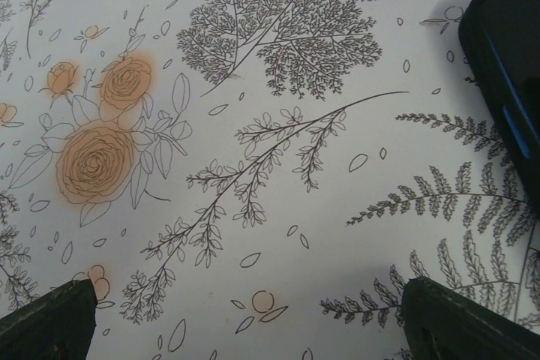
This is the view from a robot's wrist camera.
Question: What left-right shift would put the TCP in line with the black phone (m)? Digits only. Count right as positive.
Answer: 0.086

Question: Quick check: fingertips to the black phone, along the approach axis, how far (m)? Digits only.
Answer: 0.047

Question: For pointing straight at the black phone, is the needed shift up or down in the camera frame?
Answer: up

